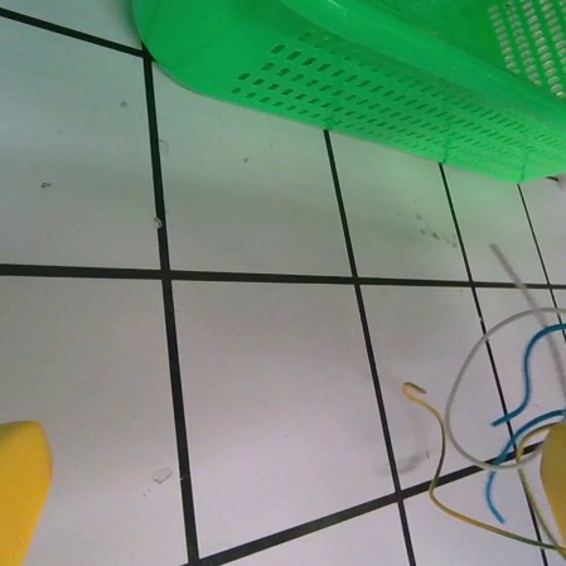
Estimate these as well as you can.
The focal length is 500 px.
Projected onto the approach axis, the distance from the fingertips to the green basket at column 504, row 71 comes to 0.129 metres.
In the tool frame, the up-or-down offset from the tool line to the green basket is 0.055 metres up.
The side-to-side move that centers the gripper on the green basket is 0.079 metres right.
